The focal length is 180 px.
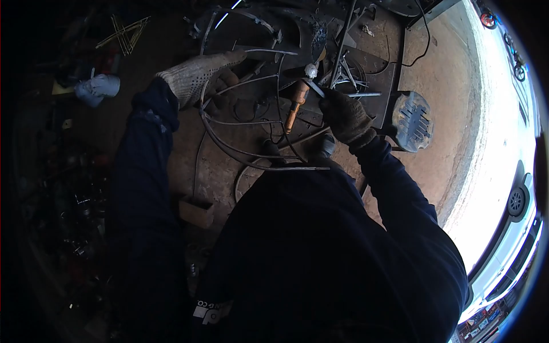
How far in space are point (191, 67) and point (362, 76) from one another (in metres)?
0.675

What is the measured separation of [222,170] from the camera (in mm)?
1387

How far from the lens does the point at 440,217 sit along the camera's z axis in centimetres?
149.2

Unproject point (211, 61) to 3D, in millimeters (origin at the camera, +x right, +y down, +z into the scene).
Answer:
(-93, -162, 195)

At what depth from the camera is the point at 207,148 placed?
1.336m

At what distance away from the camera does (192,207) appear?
1382mm

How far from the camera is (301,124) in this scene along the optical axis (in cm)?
117.9

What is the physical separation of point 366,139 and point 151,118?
365mm

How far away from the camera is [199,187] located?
1474 millimetres

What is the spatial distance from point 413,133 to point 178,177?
1863 millimetres

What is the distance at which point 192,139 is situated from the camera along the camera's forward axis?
1.337 meters

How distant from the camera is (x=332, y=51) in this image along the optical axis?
1.849ft

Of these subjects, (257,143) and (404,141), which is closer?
(404,141)

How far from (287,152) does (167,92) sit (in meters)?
1.113

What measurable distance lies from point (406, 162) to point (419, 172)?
0.255 meters

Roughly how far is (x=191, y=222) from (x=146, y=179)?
4.411 ft

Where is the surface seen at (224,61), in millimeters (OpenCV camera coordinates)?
(-79, -168, 208)

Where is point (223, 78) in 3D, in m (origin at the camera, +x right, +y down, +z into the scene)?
(-0.098, -0.178, 0.271)

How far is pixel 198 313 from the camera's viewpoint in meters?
0.132
